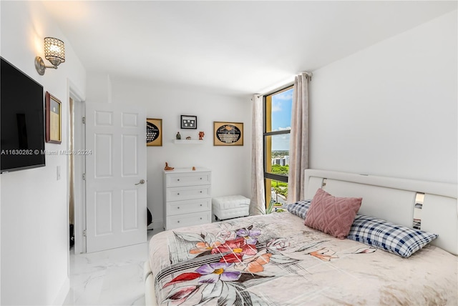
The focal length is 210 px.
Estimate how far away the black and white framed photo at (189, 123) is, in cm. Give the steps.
Opposite edges: (180, 122), (197, 122)
Actual size: about 31.0 cm
Size in the image = 197 - 180 = 17 px
Distance from the camera = focal length * actual size / size in the image = 210 * 31.0 / 17 = 382.9 cm
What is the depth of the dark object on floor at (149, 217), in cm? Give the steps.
Opposite edges: (147, 207), (147, 226)
Actual size: about 30.2 cm
Size in the image = 226 - 207 = 19 px
Distance from the camera = focal length * actual size / size in the image = 210 * 30.2 / 19 = 333.8 cm
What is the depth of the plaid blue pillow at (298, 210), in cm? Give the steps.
Opposite edges: (286, 206), (309, 206)
Actual size: about 26.5 cm
Size in the image = 309 - 286 = 23 px
Distance from the camera = focal length * actual size / size in the image = 210 * 26.5 / 23 = 242.0 cm
